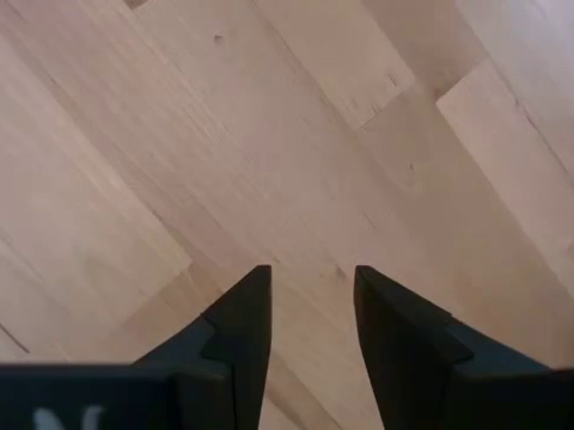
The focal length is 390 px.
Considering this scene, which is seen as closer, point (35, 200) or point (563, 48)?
point (35, 200)

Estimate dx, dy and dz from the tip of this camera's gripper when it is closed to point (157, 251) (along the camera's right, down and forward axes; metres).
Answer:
(-0.062, -0.004, 0.048)

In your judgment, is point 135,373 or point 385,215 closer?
point 135,373

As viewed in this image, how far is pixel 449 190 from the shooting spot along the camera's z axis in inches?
7.80

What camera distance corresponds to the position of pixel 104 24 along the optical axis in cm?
15.6

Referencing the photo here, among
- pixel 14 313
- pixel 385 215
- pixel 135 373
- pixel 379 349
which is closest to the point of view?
pixel 135 373

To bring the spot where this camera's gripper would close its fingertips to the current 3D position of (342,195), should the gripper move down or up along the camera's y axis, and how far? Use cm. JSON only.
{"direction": "up", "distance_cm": 2.8}

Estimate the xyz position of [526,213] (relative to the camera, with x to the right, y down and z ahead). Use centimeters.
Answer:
(13.1, -0.1, 21.2)

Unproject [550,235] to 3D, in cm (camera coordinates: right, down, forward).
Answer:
(14.6, 1.2, 21.5)

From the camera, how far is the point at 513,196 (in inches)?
8.26

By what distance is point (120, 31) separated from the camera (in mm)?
157

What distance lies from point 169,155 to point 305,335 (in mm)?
97

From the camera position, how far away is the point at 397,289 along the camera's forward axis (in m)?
0.087

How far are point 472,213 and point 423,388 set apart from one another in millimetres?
155

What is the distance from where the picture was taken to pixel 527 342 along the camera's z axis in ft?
0.675

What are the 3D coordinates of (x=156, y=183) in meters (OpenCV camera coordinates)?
(-0.054, -0.013, 0.158)

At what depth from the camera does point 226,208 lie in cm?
16.6

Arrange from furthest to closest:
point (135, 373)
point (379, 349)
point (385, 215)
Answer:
point (385, 215), point (379, 349), point (135, 373)

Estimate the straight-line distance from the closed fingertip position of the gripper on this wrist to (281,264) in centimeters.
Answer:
6.3

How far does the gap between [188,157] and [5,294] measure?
0.281 ft

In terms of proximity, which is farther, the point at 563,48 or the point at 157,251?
the point at 563,48

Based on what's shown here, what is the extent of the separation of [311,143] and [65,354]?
0.133 m

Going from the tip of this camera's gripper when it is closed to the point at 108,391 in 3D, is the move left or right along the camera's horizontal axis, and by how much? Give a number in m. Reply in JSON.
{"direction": "left", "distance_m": 0.025}

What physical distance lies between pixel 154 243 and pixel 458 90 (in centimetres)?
17.0

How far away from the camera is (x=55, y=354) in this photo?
144mm

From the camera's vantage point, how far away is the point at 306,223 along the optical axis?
0.576 feet

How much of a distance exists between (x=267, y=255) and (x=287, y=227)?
15mm
